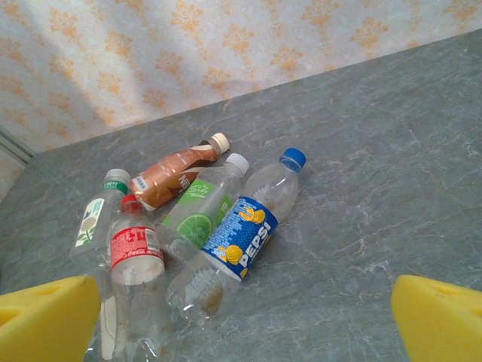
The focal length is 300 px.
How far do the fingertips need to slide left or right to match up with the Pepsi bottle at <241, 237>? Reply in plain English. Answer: Should be 0.3 centimeters to the left.
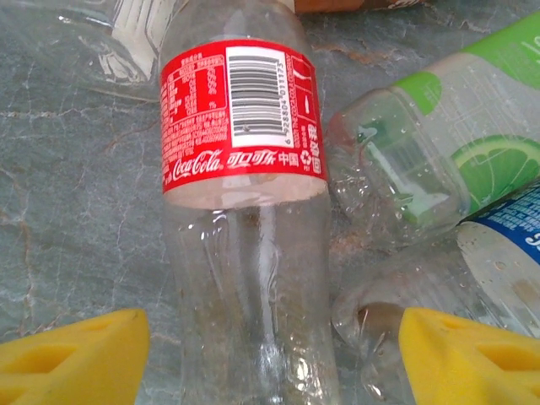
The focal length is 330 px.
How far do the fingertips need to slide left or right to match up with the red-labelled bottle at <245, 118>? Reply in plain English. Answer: Should be 0.9 centimeters to the left.
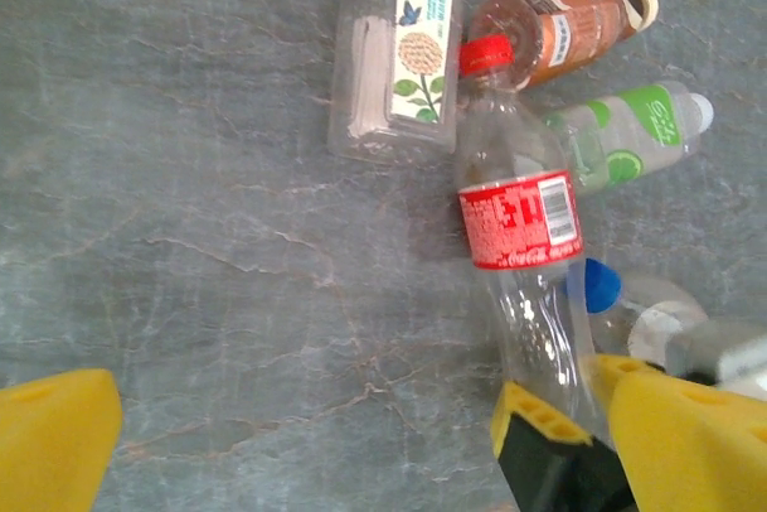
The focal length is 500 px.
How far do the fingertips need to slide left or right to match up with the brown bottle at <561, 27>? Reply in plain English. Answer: Should be 10.8 centimeters to the right.
